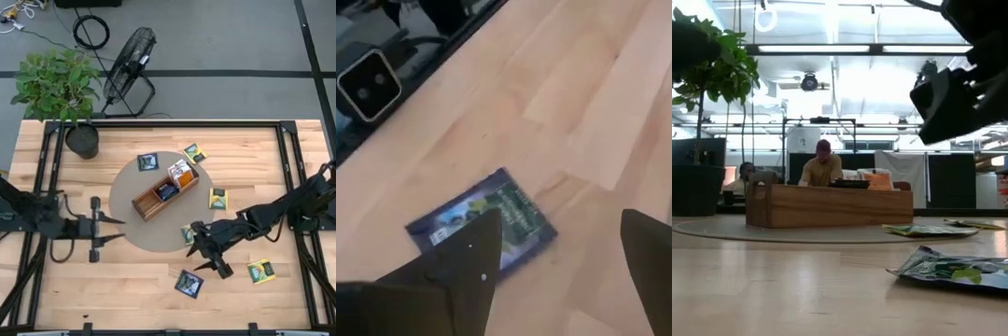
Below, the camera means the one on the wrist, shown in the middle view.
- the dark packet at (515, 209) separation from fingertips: 9 cm
